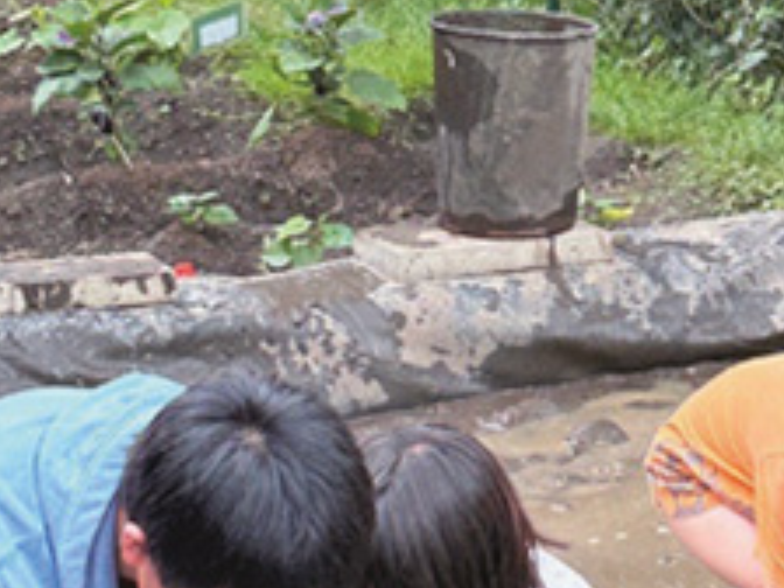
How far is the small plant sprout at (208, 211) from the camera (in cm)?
591.4
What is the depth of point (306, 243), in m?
5.730
